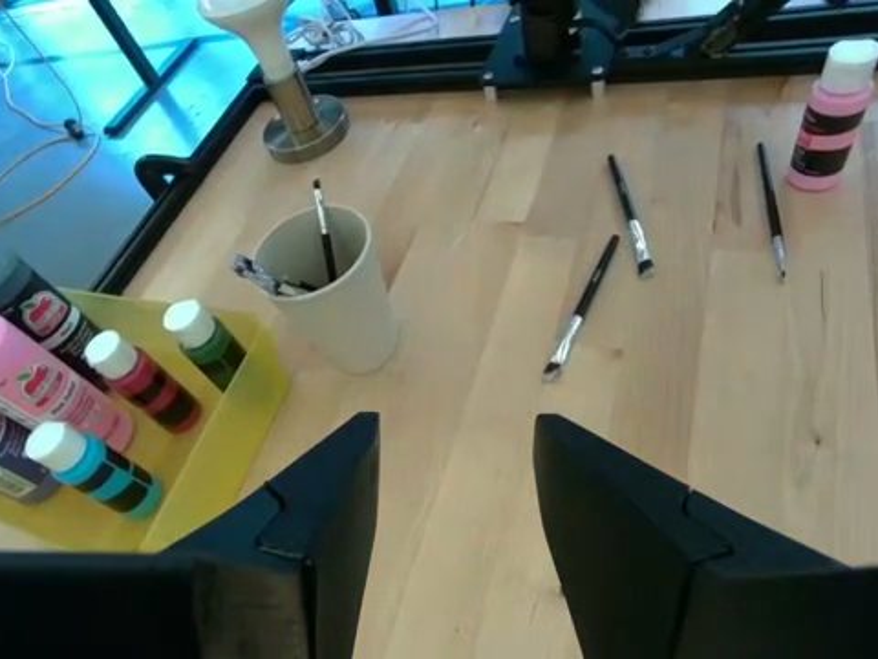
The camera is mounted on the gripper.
Length of the pink bottle?
=> About 10.1 centimetres
What's the actual width across the pink bottle?
=> About 3.5 centimetres
distance from camera to the cup?
=> About 35.7 centimetres
how far away is the pink bottle from the camera in this shot
=> About 38.5 centimetres
What's the length of the vector from the cup at (x=330, y=290) to the pink bottle at (x=831, y=119)?
=> About 34.6 centimetres
